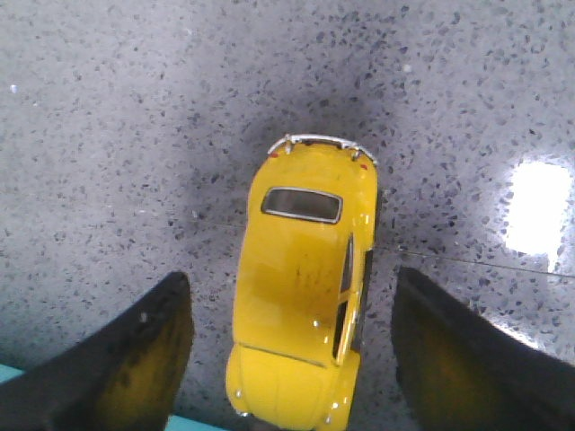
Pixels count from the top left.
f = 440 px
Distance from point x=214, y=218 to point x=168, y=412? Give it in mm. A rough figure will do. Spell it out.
ninety-four millimetres
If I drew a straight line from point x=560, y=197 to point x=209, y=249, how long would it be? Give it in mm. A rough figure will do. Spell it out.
one hundred thirty-one millimetres
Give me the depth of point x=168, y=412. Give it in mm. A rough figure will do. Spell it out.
ninety-nine millimetres
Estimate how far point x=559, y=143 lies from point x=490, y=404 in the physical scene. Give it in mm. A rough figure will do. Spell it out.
one hundred fifteen millimetres
